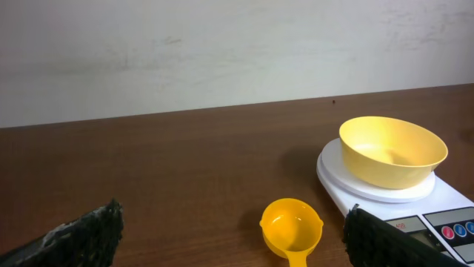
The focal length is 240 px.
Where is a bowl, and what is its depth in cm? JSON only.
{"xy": [394, 151], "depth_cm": 34.9}
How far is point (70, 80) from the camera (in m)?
0.55
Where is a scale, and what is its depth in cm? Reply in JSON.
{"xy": [426, 208], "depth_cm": 28.1}
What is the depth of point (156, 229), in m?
0.30
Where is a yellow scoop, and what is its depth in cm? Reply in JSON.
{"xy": [290, 222], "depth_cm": 28.0}
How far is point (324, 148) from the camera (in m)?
0.38
